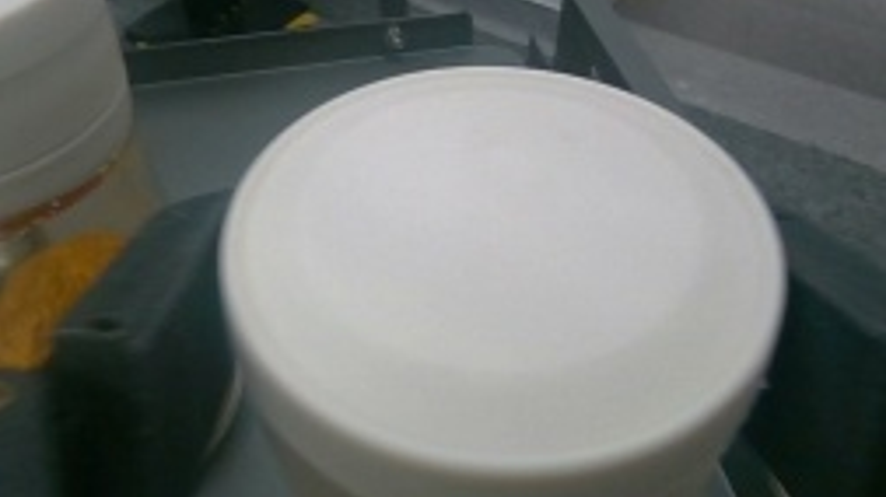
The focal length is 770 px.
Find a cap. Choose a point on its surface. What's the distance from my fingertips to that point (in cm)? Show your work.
Where the fingertips would meet: pixel (462, 238), depth ≈ 11.2 cm
Cap: pixel (502, 246), depth ≈ 8.3 cm
Forward = object depth - fingertip depth = 8.3 - 11.2 = -2.9 cm
Right of the fingertips ≈ 0.2 cm
Down from the fingertips ≈ -0.1 cm
Distance = √(forward² + right² + down²) = √((-2.9)² + 0.2² + (-0.1)²) = 2.9 cm
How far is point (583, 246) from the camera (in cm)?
8.2
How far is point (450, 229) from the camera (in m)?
0.085
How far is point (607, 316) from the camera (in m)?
0.076
